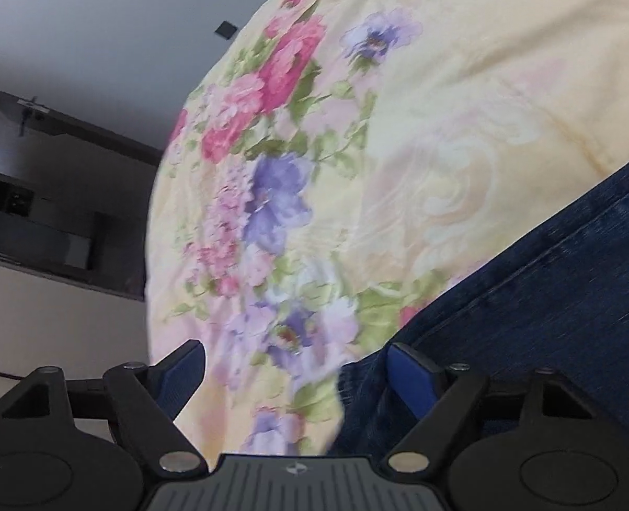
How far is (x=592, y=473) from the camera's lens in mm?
49

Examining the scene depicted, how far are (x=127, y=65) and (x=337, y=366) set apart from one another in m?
1.994

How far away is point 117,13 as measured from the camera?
1.390m

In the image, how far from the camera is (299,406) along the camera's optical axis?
1.018ft

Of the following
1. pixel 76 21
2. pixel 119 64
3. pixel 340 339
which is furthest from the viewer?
pixel 119 64

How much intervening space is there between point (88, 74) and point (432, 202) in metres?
2.110

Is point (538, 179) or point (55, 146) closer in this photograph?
point (538, 179)

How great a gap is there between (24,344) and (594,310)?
5.271ft

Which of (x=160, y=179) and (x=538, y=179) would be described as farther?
(x=160, y=179)

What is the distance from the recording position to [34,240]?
3.391 metres

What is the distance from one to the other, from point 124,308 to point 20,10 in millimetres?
1578

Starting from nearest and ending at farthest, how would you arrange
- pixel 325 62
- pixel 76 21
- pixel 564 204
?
pixel 564 204 < pixel 325 62 < pixel 76 21

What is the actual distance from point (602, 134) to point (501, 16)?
139 mm

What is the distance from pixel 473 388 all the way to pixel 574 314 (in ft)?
0.455

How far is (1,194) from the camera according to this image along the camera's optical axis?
3217mm

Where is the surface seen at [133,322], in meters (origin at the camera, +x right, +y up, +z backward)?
(-0.790, -0.294, -1.555)

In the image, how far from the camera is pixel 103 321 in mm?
1446

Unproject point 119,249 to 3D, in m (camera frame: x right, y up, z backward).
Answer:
(-1.672, 0.055, -3.063)

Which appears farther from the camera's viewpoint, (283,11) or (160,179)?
(160,179)

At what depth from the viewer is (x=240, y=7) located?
149.3cm

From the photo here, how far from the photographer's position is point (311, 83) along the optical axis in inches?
15.84

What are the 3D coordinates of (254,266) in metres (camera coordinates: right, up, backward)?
(-0.061, -0.011, -0.395)

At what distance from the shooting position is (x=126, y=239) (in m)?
2.969
